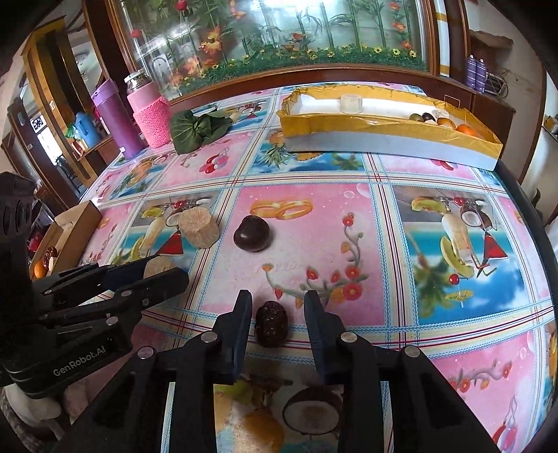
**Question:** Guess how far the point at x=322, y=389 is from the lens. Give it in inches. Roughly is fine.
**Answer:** Roughly 4 inches

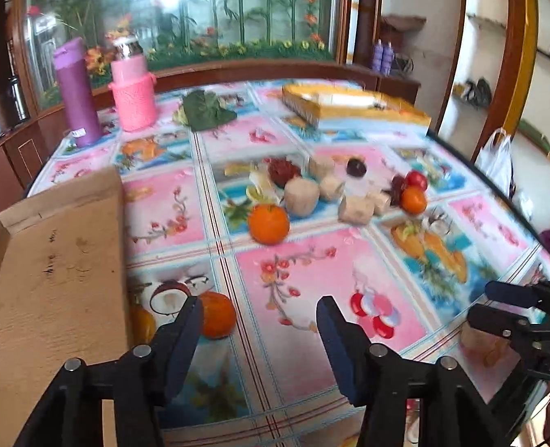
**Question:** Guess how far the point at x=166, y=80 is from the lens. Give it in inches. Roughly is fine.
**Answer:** Roughly 40 inches

